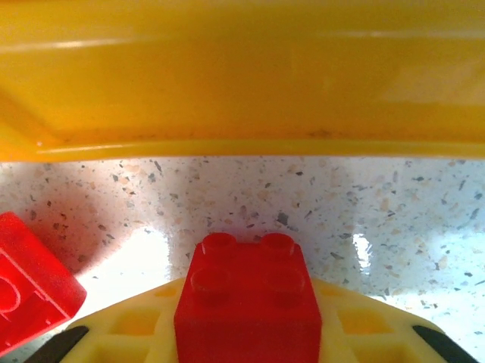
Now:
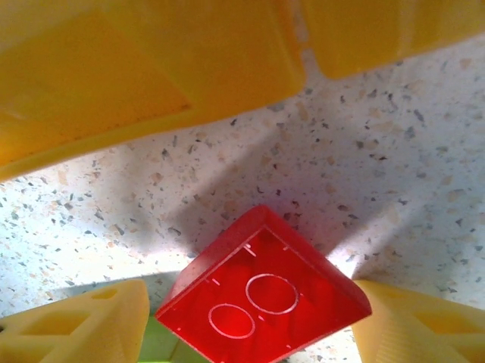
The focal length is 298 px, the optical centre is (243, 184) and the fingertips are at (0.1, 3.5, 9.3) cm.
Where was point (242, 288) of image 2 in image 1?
out of view
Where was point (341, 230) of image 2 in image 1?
[100, 246]
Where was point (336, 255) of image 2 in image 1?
[97, 267]
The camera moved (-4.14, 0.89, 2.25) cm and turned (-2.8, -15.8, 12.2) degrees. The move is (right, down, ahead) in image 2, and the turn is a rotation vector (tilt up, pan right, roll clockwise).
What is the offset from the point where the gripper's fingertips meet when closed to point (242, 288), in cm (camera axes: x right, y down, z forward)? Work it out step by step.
Same point in image 1: out of view, so can't triangulate
Depth ≈ 7.4 cm
Right of the camera = (x − centre x) × depth / focal length = (242 − 243) × 7.4 / 298 = 0.0 cm
Down from the camera = (y − centre y) × depth / focal length = (288 − 184) × 7.4 / 298 = 2.6 cm
Offset = (right, down, depth) − fingertips = (0.0, 2.6, 7.4) − (0.1, 3.5, 9.3) = (-0.1, -0.9, -1.9) cm
Between the fingers? maybe
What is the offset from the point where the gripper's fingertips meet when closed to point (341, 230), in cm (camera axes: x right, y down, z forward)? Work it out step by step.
Same point in image 1: (100, 246)
Lens distortion: small
Without the rotation = (100, 246) rotated by (2.8, 15.8, -12.2) degrees = (205, 245)
Disparity in x = 205 − 341 = -136 px
Pixels from centre = 205 − 243 = -38 px
Depth = (focal length × move right − pixels from centre × move ahead) / disparity = (298 × (-4.14) − (-38) × 2.25) / (-136) = (-1233.72 − (-85.5)) / (-136) = -1148.22 / (-136) = 8.4 cm
Right of the camera = (x − centre x) × depth / focal length = (341 − 243) × 8.4 / 298 = 2.8 cm
Down from the camera = (y − centre y) × depth / focal length = (230 − 184) × 8.4 / 298 = 1.3 cm
Offset = (right, down, depth) − fingertips = (2.8, 1.3, 8.4) − (0.1, 3.5, 9.3) = (2.7, -2.2, -0.9) cm
Between the fingers? no
